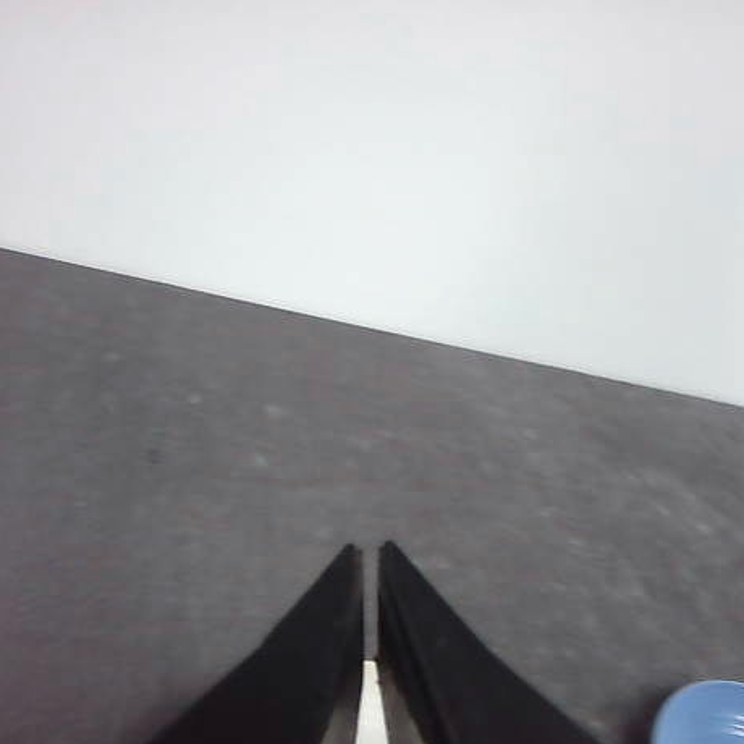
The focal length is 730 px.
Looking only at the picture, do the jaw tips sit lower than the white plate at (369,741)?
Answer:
no
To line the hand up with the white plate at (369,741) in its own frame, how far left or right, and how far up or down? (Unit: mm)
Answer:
left by 2, then down by 232
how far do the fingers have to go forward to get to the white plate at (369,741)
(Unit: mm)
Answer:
187
